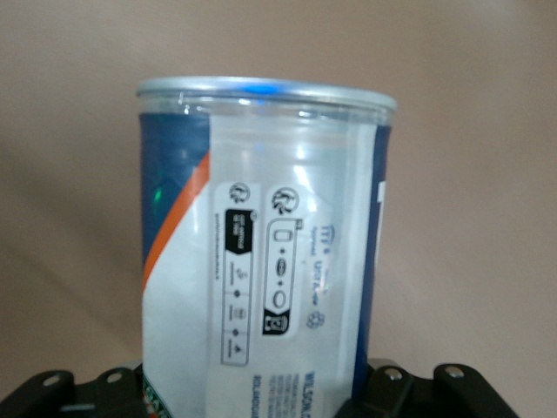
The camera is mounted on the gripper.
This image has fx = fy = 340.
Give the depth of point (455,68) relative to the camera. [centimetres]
Depth: 30.8 cm.
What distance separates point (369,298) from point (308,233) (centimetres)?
About 3.4 cm.
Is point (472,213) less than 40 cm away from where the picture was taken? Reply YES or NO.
YES.
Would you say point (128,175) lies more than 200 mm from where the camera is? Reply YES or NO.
YES.
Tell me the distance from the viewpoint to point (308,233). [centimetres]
It's about 9.4 cm away.
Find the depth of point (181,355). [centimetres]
Roughly 9.7 cm.
